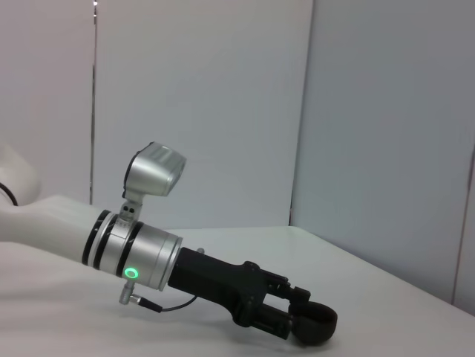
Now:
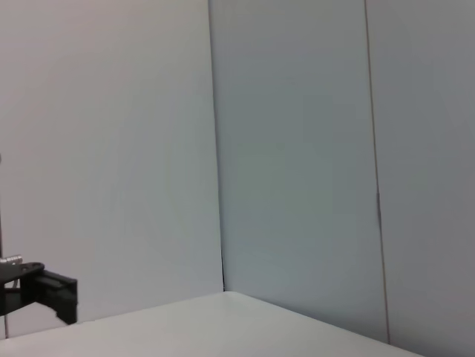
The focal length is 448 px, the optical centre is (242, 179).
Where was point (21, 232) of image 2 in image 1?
[112, 138]
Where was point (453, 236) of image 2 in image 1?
out of view
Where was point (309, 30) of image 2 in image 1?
out of view
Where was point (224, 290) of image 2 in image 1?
[289, 225]
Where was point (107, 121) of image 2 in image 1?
[200, 41]
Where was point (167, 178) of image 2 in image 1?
[250, 106]
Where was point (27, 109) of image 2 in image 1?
[127, 19]
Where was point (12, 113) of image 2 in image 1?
[114, 21]
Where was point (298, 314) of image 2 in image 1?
[362, 260]
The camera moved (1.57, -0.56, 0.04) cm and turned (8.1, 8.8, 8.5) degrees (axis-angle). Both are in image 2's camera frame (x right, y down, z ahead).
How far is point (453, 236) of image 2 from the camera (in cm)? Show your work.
Match in image 1: out of view, so can't triangulate
Estimated depth ≈ 55.5 cm
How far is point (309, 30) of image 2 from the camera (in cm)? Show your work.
Match in image 1: out of view, so can't triangulate
Estimated depth ≈ 71.0 cm
